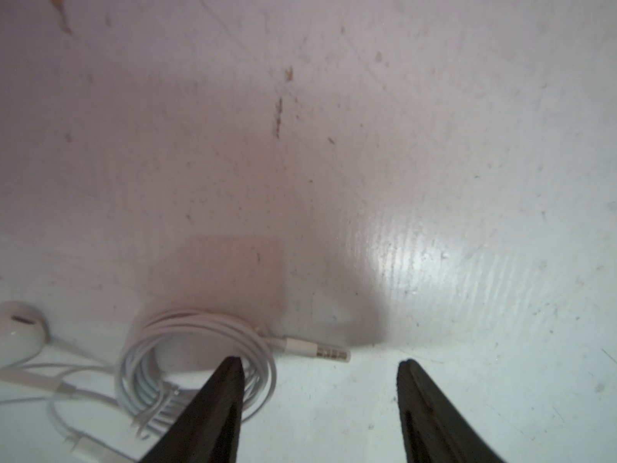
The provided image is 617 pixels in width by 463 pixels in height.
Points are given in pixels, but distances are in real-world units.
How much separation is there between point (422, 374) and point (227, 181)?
84mm

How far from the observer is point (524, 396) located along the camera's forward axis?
0.12 metres

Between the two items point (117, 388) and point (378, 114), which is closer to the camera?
point (378, 114)

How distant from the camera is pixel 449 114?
77 millimetres

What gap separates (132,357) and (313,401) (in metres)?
0.07

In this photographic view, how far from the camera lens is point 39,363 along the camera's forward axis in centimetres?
9.9

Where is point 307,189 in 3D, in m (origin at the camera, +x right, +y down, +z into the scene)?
(0.000, -0.013, 0.083)

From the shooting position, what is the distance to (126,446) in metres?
0.12

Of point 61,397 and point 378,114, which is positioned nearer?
point 378,114

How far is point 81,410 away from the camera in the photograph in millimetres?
107

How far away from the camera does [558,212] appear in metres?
0.09

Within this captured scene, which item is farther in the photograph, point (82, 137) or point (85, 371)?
point (85, 371)

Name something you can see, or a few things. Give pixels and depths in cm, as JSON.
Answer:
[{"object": "white earphone coil", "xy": [195, 360], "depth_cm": 10.2}]

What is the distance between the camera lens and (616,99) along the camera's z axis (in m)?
0.08

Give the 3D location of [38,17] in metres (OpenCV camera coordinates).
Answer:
(-0.064, -0.048, 0.066)

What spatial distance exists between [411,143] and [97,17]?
0.290ft

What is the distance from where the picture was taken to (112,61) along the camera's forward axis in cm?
7.0

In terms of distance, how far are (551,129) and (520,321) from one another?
0.244ft
